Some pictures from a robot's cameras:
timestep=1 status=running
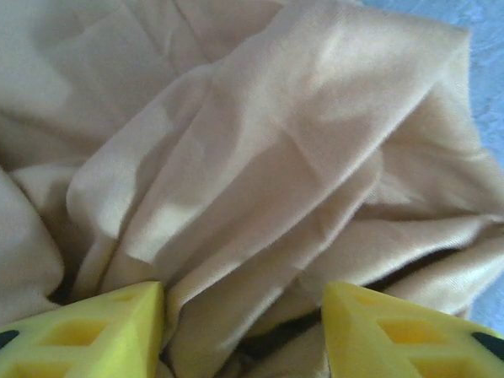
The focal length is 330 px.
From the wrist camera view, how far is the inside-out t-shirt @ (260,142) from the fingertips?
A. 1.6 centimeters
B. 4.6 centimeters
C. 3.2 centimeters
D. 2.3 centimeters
B
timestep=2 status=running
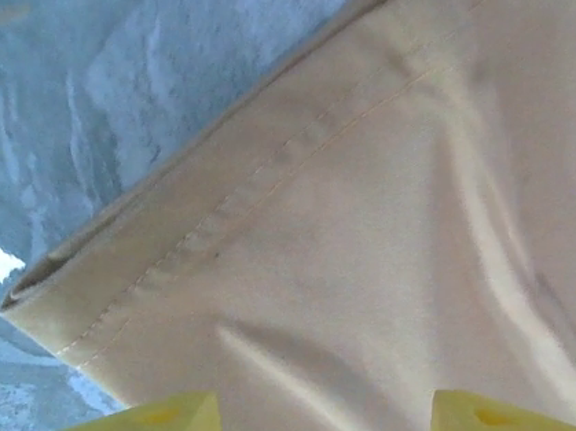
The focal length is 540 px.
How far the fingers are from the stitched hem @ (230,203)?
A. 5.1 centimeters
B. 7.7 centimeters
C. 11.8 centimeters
A
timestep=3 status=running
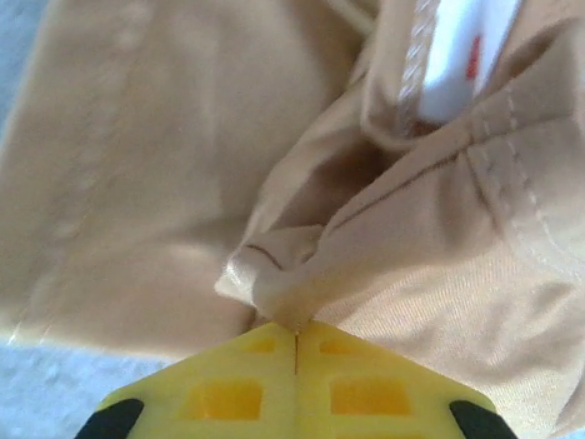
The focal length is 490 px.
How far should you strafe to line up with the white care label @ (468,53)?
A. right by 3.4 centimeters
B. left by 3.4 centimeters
A
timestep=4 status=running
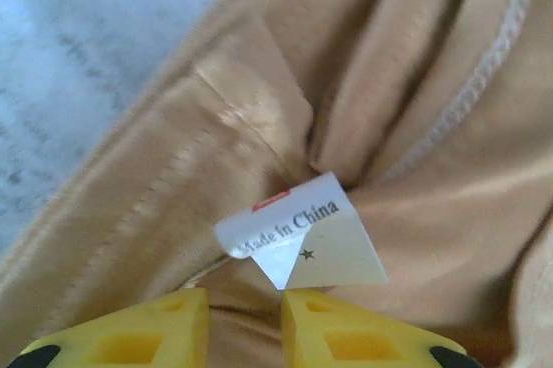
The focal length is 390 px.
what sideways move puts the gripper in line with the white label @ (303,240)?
Right by 1.2 centimeters.
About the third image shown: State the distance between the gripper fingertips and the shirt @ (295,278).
1.7 centimeters.
